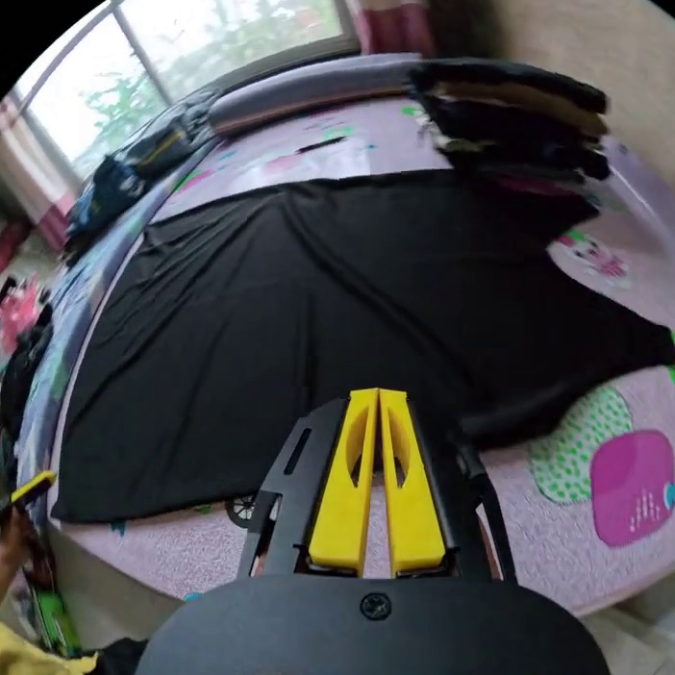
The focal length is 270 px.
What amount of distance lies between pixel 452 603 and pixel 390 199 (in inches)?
17.61

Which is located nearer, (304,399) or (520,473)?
(520,473)

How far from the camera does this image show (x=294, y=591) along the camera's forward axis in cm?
3.8

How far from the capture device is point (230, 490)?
22.8 cm

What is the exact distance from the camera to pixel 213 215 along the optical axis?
0.533 meters

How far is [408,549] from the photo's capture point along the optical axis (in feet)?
0.162

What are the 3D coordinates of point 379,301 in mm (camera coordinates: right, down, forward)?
(44, -39, 290)

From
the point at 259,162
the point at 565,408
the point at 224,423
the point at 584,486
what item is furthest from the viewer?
the point at 259,162

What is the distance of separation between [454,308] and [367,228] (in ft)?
0.570

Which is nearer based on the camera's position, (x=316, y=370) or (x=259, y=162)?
(x=316, y=370)

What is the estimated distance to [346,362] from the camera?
0.863ft

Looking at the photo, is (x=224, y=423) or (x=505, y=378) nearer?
(x=505, y=378)

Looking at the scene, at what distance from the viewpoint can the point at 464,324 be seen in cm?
24.9

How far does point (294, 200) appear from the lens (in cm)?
45.8

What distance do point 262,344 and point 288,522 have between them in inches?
10.22

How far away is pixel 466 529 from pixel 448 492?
1.2cm

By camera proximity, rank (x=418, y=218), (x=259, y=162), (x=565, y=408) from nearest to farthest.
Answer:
(x=565, y=408), (x=418, y=218), (x=259, y=162)

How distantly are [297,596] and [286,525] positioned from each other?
22 millimetres

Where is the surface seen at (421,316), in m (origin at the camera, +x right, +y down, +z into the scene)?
(0.084, -0.023, 0.266)

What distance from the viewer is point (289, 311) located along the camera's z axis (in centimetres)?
31.9

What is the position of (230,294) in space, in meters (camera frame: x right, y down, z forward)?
(-0.150, -0.063, 0.370)

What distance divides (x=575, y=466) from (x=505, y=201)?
37.0 cm

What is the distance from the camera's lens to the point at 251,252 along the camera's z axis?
408 millimetres
